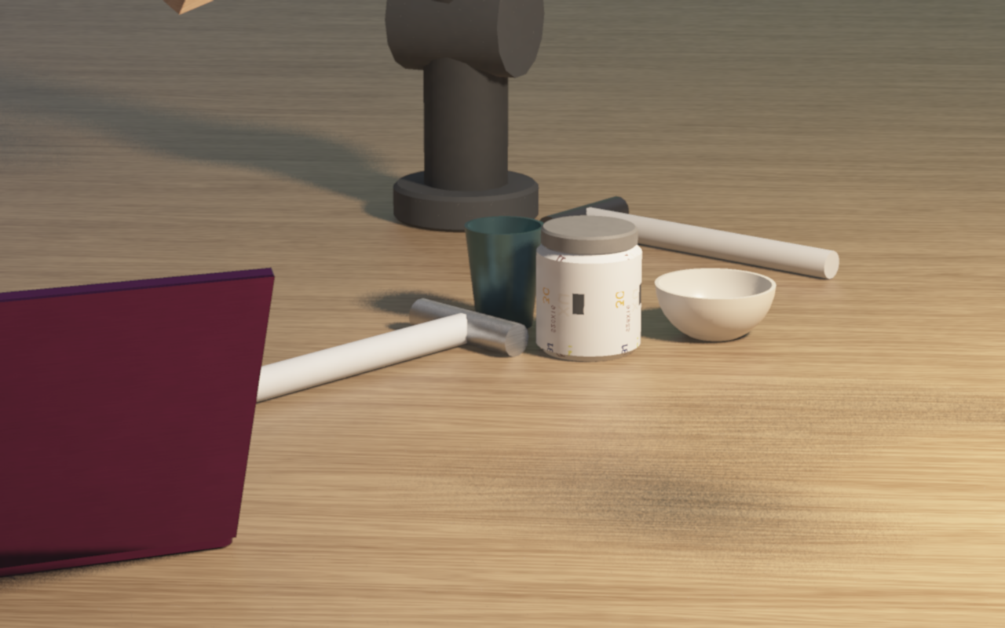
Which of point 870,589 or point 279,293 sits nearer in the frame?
point 870,589

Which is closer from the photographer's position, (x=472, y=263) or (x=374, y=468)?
(x=374, y=468)

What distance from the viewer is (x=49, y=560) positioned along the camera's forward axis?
4.975ft

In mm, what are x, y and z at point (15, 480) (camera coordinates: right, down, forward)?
(-287, 98, 1459)

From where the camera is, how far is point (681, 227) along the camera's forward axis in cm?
229.1

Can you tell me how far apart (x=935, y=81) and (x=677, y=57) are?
364mm

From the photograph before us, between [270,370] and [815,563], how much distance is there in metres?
0.50

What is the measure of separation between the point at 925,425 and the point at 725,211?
690 mm

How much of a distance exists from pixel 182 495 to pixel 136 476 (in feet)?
0.12

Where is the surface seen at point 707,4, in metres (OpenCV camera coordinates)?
(0.315, -0.476, 3.813)

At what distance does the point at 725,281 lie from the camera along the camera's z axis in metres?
2.07

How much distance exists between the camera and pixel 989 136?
2822 mm

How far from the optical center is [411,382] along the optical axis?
6.241 ft

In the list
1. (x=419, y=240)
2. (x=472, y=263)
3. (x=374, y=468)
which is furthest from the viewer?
(x=419, y=240)

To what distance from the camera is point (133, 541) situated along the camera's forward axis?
1.53 metres

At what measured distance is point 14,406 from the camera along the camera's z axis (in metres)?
1.42

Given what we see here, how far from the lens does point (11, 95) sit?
3.07 m
